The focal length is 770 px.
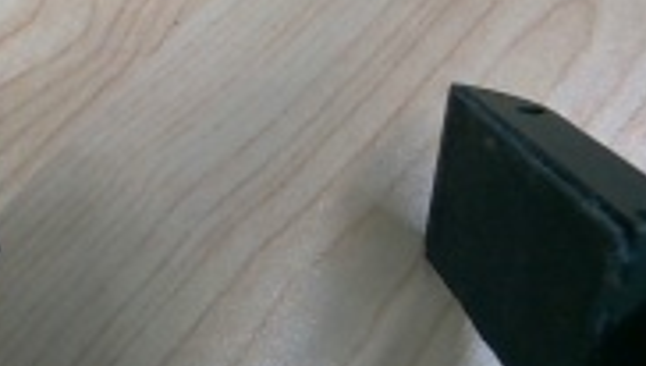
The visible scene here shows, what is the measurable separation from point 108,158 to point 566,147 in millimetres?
64

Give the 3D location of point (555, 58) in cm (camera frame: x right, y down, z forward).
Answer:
(3.5, -2.0, 13.1)

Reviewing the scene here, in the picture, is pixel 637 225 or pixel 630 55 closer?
pixel 637 225

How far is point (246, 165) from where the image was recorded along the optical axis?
0.112 meters

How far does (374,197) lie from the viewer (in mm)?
114

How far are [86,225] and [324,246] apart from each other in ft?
0.109

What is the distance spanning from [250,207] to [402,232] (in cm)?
2.2

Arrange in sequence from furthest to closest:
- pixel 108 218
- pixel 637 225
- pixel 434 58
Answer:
pixel 434 58, pixel 108 218, pixel 637 225

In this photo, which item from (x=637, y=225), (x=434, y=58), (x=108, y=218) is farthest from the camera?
(x=434, y=58)

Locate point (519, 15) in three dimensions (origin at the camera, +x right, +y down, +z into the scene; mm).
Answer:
(31, -27, 133)

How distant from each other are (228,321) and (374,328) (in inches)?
0.76

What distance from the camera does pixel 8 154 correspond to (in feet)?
0.345

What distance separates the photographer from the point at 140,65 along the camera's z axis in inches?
4.56

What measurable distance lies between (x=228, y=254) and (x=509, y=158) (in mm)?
47

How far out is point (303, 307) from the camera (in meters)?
0.105

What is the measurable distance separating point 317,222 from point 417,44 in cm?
3.5

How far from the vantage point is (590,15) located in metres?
0.136

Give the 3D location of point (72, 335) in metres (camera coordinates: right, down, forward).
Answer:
(-0.033, 0.020, 0.097)

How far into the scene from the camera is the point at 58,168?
0.106 meters

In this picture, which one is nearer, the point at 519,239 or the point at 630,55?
the point at 519,239

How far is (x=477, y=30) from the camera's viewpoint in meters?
0.130

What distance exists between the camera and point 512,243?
70mm

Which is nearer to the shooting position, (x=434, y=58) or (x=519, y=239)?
(x=519, y=239)
